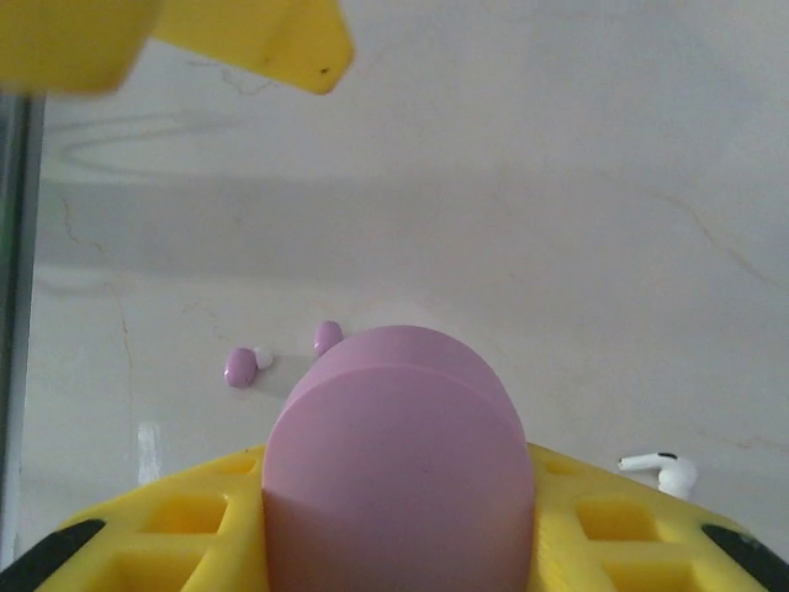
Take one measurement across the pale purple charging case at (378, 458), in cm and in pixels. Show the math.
Physical size ≈ 3.7 cm
Opposite edges: (264, 458), (529, 458)
Apparent size = 529 - 264 = 265 px
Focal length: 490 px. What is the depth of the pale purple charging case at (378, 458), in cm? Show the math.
Distance from the camera = focal length × physical size / apparent size = 490 × 3.7 / 265 = 6.8 cm
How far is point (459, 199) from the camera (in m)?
0.322
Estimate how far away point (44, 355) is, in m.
0.271
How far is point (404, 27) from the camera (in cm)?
41.9
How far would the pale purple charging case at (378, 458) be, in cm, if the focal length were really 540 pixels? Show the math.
Distance from the camera = focal length × physical size / apparent size = 540 × 3.7 / 265 = 7.5 cm
